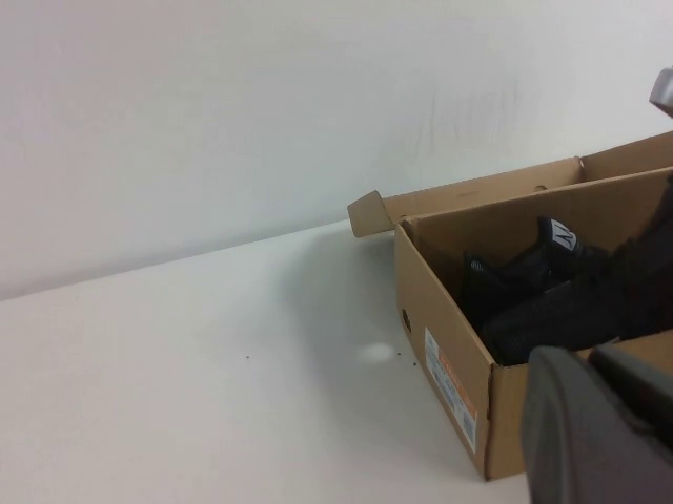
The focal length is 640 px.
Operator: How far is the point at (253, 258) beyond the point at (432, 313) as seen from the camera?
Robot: ~10.4 in
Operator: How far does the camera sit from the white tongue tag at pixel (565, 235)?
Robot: ~23.2 in
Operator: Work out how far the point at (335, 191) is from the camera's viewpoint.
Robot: ~33.1 in
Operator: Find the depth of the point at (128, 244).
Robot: ~31.2 in
